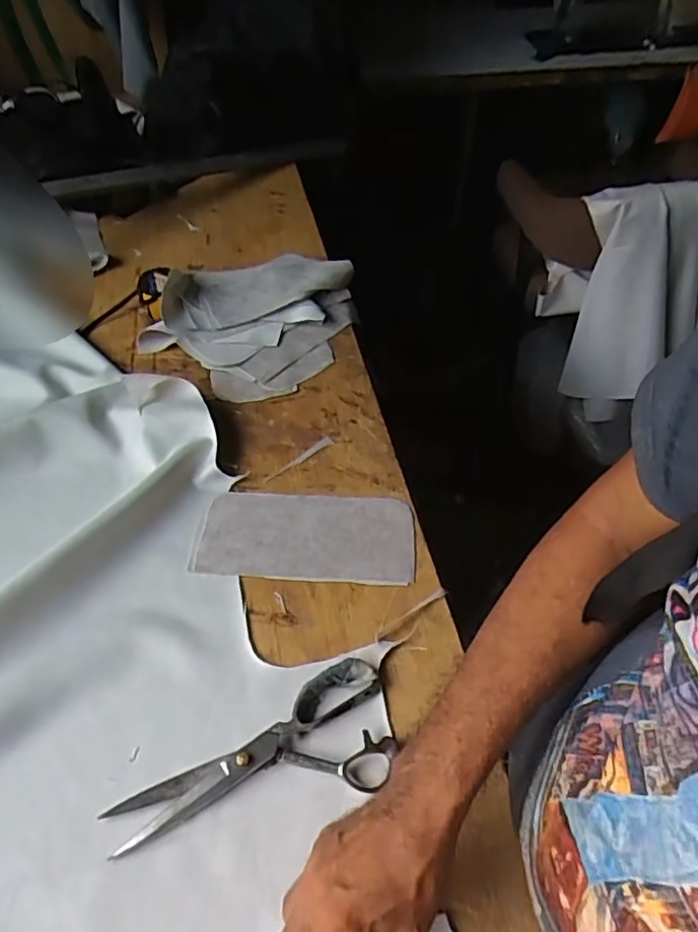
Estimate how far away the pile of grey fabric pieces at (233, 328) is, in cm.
88.3
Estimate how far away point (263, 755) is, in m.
0.50
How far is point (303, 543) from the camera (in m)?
0.66
